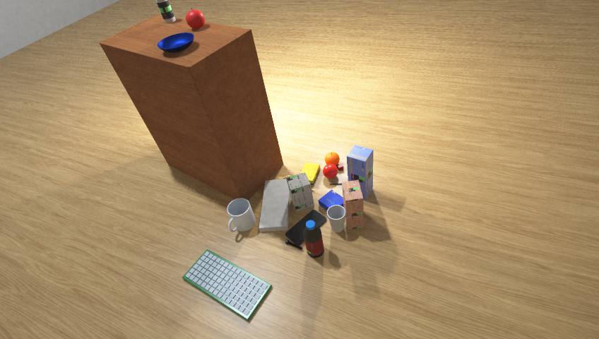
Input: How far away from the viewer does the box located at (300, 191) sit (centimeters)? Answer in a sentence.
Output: In camera coordinates, the box located at (300, 191) has a depth of 126 cm.
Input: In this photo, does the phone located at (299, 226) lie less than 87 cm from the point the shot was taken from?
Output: no
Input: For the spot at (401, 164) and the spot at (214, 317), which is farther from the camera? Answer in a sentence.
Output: Comparing how far the spot at (401, 164) and the spot at (214, 317) are from the camera, the farther is the spot at (401, 164).
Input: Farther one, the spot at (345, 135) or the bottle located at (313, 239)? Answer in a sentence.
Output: Of the spot at (345, 135) and the bottle located at (313, 239), the more remote from the camera is the spot at (345, 135).
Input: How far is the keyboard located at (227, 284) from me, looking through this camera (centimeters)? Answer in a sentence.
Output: The keyboard located at (227, 284) lies at roughly 113 cm from the camera.
